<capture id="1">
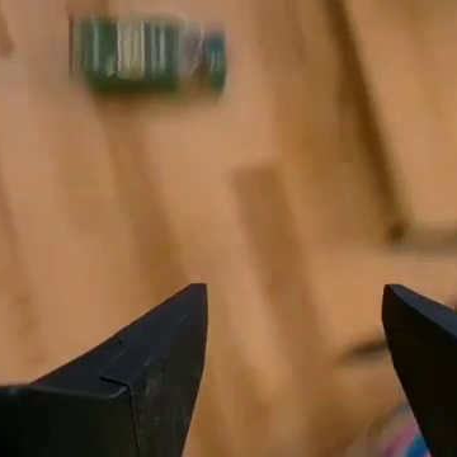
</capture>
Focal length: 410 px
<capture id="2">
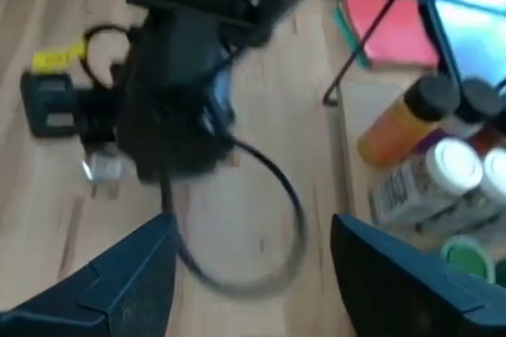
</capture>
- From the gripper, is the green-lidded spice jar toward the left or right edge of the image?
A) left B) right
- B)
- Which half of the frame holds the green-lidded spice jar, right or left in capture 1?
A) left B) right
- A)
